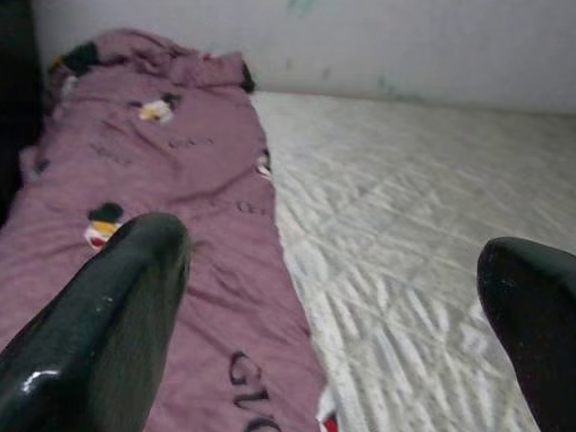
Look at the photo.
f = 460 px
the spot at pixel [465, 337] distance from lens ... 0.62 meters
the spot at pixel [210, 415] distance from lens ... 0.45 meters
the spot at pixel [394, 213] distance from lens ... 0.86 meters
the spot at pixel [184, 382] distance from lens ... 0.49 meters
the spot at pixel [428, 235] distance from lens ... 0.81 meters
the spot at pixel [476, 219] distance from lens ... 0.88 meters
